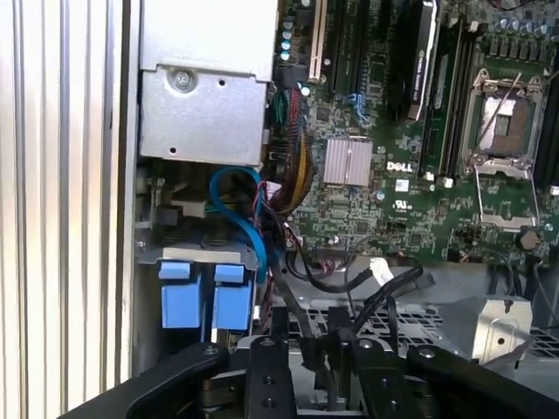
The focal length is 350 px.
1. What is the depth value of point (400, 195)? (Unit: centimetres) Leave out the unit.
34.1
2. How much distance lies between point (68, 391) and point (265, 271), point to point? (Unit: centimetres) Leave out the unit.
28.9
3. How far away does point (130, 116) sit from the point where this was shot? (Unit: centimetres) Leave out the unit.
17.0
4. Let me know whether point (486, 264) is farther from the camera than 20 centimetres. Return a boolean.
True
